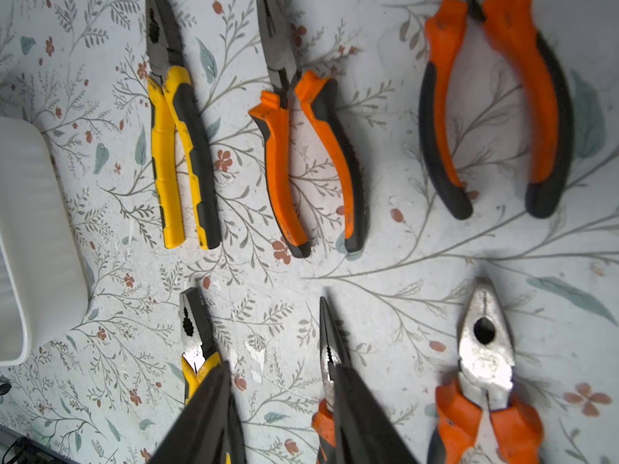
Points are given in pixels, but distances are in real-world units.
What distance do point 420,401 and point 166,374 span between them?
0.744 ft

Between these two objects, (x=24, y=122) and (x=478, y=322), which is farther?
(x=24, y=122)

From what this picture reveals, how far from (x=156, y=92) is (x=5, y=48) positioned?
0.281 m

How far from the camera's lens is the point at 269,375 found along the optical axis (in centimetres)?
23.1

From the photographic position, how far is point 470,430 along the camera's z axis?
0.518ft

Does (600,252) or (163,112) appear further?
(163,112)

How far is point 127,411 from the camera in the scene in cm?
32.2

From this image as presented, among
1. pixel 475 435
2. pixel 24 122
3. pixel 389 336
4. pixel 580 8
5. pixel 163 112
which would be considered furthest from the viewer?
pixel 24 122

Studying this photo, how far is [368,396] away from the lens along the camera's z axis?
8.4 cm

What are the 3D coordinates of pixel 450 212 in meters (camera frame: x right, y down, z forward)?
(0.068, -0.009, 0.151)

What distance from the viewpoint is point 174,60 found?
7.85 inches

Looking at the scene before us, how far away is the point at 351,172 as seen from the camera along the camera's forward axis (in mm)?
160

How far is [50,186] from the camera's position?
29.6cm

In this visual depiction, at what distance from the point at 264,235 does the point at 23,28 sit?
35.3 cm

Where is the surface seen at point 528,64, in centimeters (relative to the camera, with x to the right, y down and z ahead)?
(8.7, -6.3, 12.3)

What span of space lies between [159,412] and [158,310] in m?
0.104

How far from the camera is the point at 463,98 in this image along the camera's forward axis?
0.488 feet

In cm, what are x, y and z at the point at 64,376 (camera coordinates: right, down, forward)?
(-32.0, 17.5, 37.1)

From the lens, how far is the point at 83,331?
33.4 cm

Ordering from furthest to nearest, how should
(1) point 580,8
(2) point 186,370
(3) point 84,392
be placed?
1. (3) point 84,392
2. (2) point 186,370
3. (1) point 580,8

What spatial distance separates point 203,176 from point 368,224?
0.119m

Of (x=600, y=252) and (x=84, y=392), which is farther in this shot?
(x=84, y=392)

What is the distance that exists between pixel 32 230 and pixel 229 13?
0.883ft
